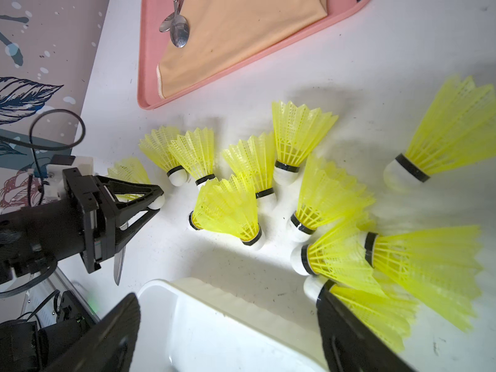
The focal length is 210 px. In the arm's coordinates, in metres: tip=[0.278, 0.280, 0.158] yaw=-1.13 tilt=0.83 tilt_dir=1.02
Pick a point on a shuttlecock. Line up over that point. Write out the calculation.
Shuttlecock: pixel (471, 128)
Where the gripper would land: (294, 265)
Gap right in the image: about 0.129 m
Gap up in the image: about 0.096 m
Image right, in the arm's axes = (cos(yaw), sin(yaw)) = (cos(-1.13), sin(-1.13)) = (0.427, -0.904)
Image up, in the arm's axes = (-sin(yaw), cos(yaw)) = (0.904, 0.427)
Move = gap right * image right + gap up * image up = 0.129 * (0.427, -0.904) + 0.096 * (0.904, 0.427) = (0.142, -0.076) m
Target = tip + move = (0.278, 0.280) + (0.142, -0.076) = (0.420, 0.204) m
Length of the move = sqrt(0.142^2 + (-0.076)^2) = 0.161 m
Lined up to begin with (within 0.02 m)? 0.161 >= 0.02, so no
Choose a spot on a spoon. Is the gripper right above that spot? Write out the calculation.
Spoon: pixel (179, 26)
Where the gripper would land: (294, 265)
Gap right in the image: about -0.158 m
Gap up in the image: about 0.332 m
Image right, in the arm's axes = (cos(yaw), sin(yaw)) = (cos(-1.13), sin(-1.13)) = (0.427, -0.904)
Image up, in the arm's axes = (-sin(yaw), cos(yaw)) = (0.904, 0.427)
Move = gap right * image right + gap up * image up = -0.158 * (0.427, -0.904) + 0.332 * (0.904, 0.427) = (0.233, 0.285) m
Target = tip + move = (0.278, 0.280) + (0.233, 0.285) = (0.511, 0.565) m
Length of the move = sqrt(0.233^2 + 0.285^2) = 0.368 m
Lined up (within 0.02 m)? 0.368 >= 0.02, so no
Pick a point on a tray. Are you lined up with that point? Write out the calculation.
Tray: pixel (155, 40)
Where the gripper would land: (294, 265)
Gap right in the image: about -0.233 m
Gap up in the image: about 0.354 m
Image right, in the arm's axes = (cos(yaw), sin(yaw)) = (cos(-1.13), sin(-1.13)) = (0.427, -0.904)
Image up, in the arm's axes = (-sin(yaw), cos(yaw)) = (0.904, 0.427)
Move = gap right * image right + gap up * image up = -0.233 * (0.427, -0.904) + 0.354 * (0.904, 0.427) = (0.221, 0.362) m
Target = tip + move = (0.278, 0.280) + (0.221, 0.362) = (0.499, 0.642) m
Length of the move = sqrt(0.221^2 + 0.362^2) = 0.424 m
Lined up (within 0.02 m)? 0.424 >= 0.02, so no
